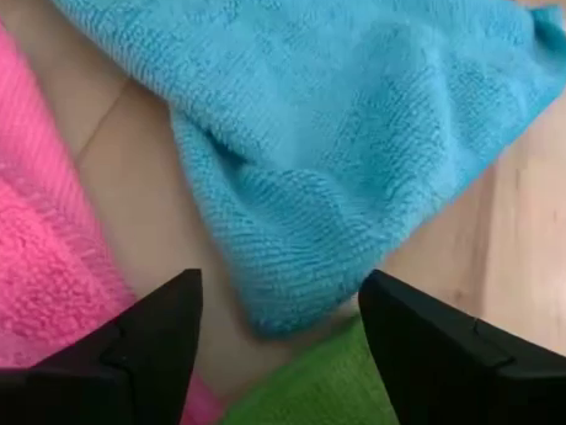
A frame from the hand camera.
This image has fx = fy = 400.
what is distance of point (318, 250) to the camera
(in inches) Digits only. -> 4.3
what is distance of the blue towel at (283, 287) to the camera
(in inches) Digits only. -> 4.1
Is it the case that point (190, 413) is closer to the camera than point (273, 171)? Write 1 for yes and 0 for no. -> 1
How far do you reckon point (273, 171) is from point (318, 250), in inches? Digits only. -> 1.1
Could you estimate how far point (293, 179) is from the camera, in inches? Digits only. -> 4.6
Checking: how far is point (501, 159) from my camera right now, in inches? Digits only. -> 6.6
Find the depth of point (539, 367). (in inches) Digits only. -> 2.4
